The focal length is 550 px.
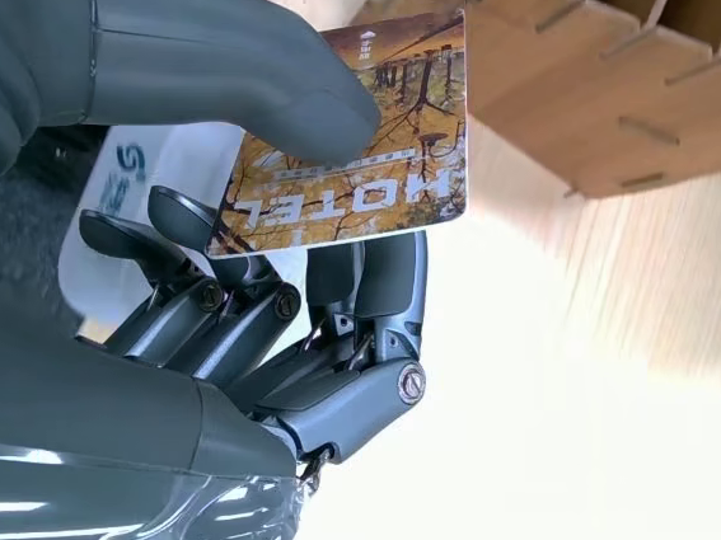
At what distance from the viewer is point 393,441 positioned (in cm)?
25.8

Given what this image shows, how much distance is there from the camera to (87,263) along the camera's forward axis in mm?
202

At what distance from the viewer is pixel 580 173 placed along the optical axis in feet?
0.956

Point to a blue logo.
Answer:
[129, 173]

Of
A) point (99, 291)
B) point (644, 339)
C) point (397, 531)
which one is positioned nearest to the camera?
point (99, 291)

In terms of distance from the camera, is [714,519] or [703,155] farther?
[714,519]

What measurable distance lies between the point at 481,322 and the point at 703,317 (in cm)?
16.8

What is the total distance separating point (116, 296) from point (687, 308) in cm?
32.5

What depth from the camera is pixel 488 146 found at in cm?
28.8

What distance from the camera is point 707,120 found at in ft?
0.721

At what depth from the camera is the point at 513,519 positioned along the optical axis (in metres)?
0.280

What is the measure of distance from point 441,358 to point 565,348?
0.258 ft

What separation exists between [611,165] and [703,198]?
120 mm

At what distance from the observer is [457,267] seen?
0.278 m

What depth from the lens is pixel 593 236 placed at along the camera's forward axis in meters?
0.313

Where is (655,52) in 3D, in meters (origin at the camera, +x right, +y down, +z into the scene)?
(0.110, -0.081, 0.201)

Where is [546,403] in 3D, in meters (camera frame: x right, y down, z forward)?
(0.101, 0.072, 0.293)

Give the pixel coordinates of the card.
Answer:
(408, 131)
